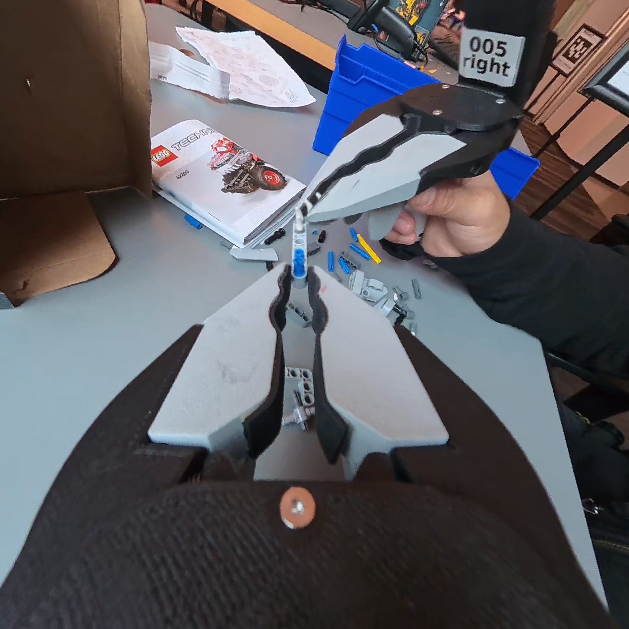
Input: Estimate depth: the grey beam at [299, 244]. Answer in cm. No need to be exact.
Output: 15
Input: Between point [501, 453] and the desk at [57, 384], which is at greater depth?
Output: desk at [57, 384]
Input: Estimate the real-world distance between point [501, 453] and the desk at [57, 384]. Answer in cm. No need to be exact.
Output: 19
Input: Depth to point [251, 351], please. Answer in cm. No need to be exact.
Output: 9
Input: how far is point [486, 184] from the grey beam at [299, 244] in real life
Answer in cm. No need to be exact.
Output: 16
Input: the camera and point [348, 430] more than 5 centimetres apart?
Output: Yes
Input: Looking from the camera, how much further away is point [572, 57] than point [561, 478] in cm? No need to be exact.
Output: 226
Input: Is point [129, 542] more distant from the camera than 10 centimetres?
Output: No
